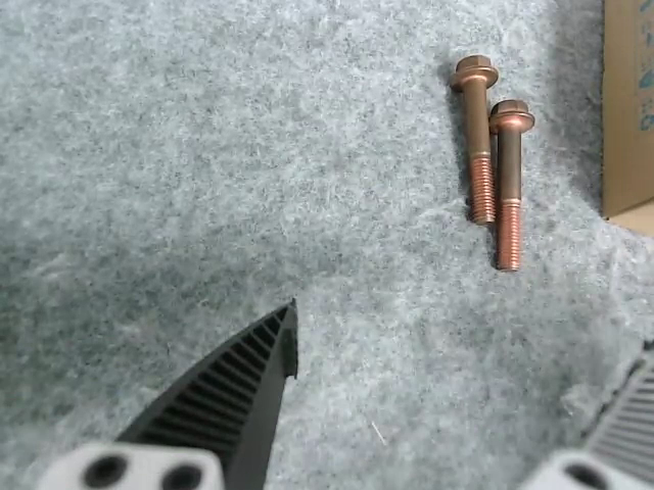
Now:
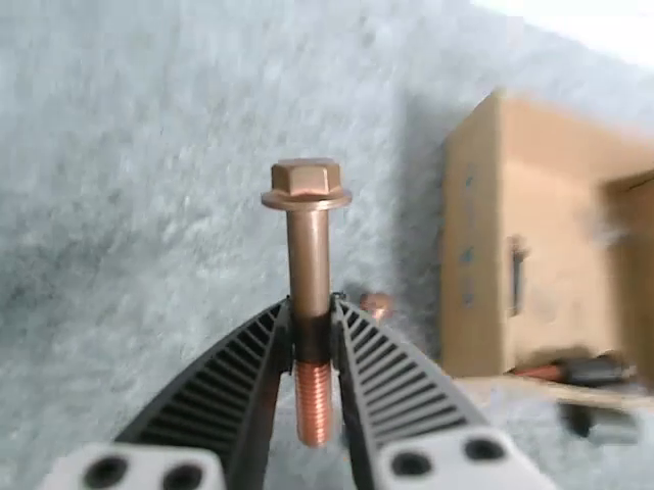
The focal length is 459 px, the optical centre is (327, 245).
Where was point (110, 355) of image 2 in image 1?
[270, 134]
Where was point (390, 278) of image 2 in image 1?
[548, 108]
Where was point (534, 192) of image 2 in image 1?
out of view
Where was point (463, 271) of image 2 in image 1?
[638, 97]
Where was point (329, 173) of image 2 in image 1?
moved
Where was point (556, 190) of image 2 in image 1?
out of view
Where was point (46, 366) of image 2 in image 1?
[208, 133]
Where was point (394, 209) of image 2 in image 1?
[551, 41]
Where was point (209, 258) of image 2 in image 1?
[362, 58]
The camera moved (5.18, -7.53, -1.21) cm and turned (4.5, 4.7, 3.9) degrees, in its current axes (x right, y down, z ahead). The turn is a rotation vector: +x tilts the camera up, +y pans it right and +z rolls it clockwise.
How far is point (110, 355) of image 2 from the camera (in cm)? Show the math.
Same point in image 1: (270, 134)
Lens distortion: small
Without the rotation = (270, 134) rotated by (-4.5, -4.7, -3.9) degrees = (226, 176)
Shift in y = 176 - 355 = -179 px
Pixels from centre = 176 - 245 = -69 px
Depth = (focal length * move down - pixels from centre * move ahead) / shift = (459 * (-7.53) - (-69) * (-1.21)) / (-179) = (-3456.27 - 83.49) / (-179) = -3539.76 / (-179) = 19.8 cm
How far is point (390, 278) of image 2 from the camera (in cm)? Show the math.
Same point in image 1: (548, 108)
Lens distortion: small
Without the rotation = (548, 108) rotated by (-4.5, -4.7, -3.9) degrees = (491, 138)
Shift in y = 138 - 278 = -140 px
Pixels from centre = 138 - 245 = -107 px
Depth = (focal length * move down - pixels from centre * move ahead) / shift = (459 * (-7.53) - (-107) * (-1.21)) / (-140) = (-3456.27 - 129.47) / (-140) = -3585.74 / (-140) = 25.6 cm
